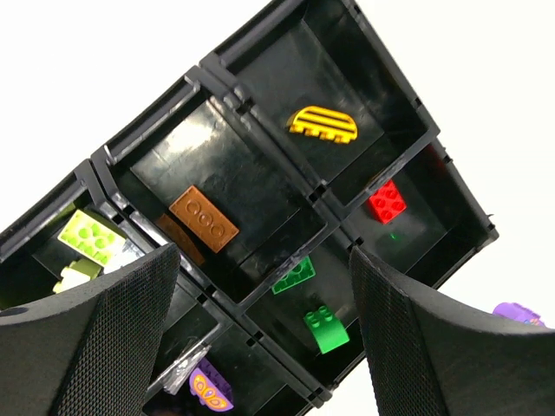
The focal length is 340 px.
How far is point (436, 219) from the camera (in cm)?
40.3
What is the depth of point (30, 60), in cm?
28.5
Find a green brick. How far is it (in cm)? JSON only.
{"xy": [303, 270], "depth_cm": 35.5}
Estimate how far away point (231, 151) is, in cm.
33.3
